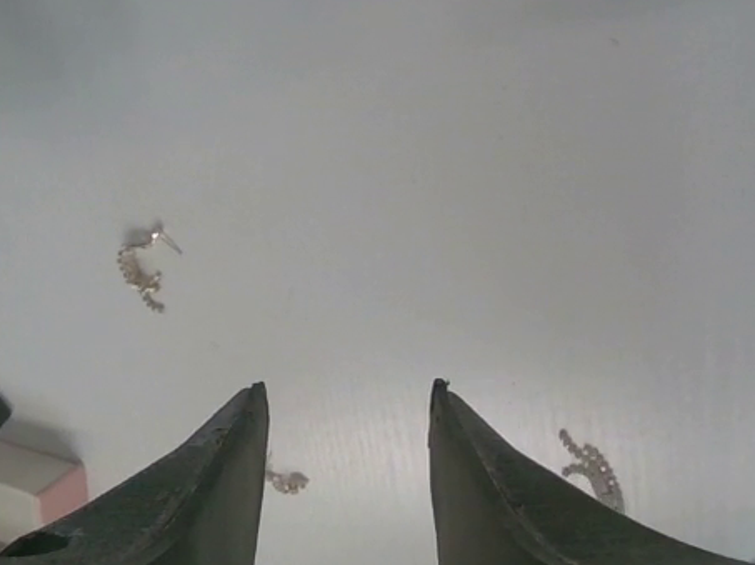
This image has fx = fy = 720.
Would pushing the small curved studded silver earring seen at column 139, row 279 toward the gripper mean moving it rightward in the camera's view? yes
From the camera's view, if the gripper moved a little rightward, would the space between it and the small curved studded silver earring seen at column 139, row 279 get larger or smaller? larger
